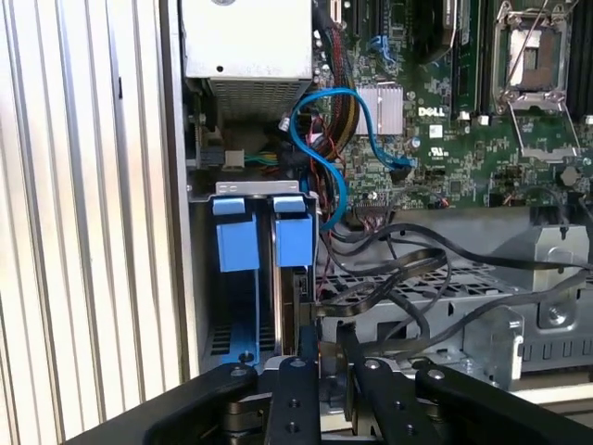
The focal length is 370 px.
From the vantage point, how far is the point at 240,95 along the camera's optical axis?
217 millimetres

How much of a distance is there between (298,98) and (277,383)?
7.09 inches

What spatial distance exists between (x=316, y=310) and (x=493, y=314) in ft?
0.438

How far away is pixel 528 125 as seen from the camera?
0.363 meters

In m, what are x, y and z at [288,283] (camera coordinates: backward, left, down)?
(-0.211, 0.004, 0.032)

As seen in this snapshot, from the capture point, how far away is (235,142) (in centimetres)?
31.8

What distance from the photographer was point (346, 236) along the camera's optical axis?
347mm

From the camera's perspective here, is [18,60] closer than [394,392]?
No

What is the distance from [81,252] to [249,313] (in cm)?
16.8

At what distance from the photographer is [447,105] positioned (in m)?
0.346

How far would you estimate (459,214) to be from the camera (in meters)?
0.377

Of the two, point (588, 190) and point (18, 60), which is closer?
point (18, 60)

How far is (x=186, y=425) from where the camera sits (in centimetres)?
8.6

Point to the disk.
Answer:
[295, 287]

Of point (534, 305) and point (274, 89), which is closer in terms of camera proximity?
point (274, 89)

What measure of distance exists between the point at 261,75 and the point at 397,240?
237mm

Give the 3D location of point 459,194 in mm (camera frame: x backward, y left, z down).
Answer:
(-362, -162, -33)

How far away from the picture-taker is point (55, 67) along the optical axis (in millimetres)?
313

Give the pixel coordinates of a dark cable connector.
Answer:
(308, 311)
